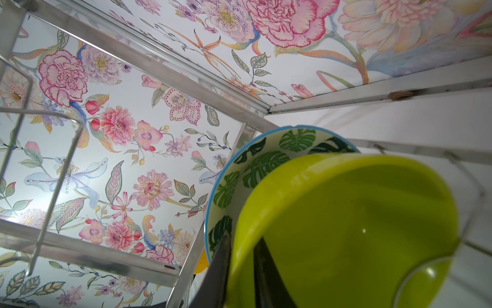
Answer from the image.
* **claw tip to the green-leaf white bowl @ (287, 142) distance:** 6.9 centimetres
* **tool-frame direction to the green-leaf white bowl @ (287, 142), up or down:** up
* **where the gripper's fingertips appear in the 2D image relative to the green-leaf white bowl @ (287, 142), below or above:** below
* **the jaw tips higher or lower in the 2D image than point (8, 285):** higher
